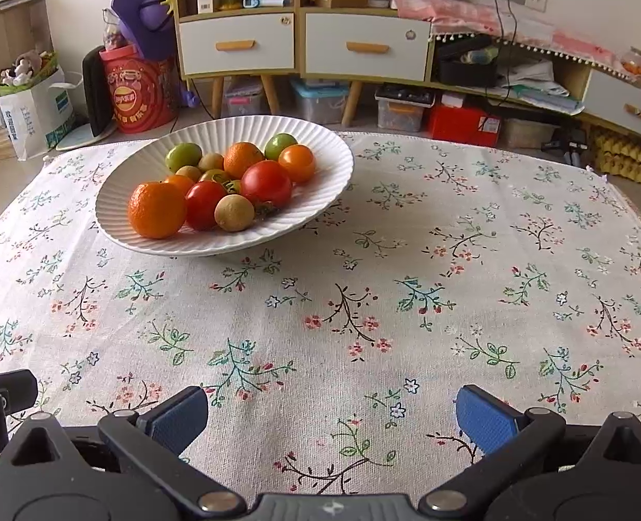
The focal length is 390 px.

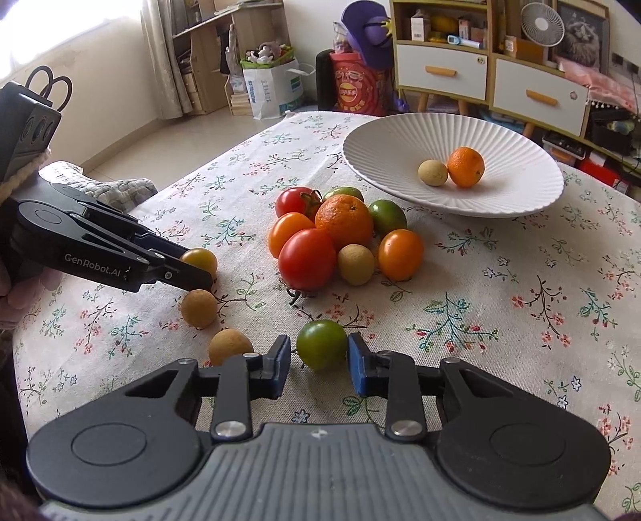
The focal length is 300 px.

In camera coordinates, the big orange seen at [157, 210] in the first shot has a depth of 22.5 cm.
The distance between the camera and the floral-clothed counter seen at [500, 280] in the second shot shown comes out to 17.3 cm.
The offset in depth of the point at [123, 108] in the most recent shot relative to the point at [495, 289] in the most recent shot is 139.2 cm.
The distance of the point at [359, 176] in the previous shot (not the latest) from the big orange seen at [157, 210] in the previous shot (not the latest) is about 19.1 cm.
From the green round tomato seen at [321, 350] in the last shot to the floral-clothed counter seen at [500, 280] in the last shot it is 13.1 cm.
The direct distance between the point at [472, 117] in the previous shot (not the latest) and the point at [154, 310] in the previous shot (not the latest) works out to 112.8 cm.
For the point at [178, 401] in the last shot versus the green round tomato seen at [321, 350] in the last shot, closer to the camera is the point at [178, 401] in the last shot.
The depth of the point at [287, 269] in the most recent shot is 17.7 cm.
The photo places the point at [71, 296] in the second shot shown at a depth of 22.5 cm.
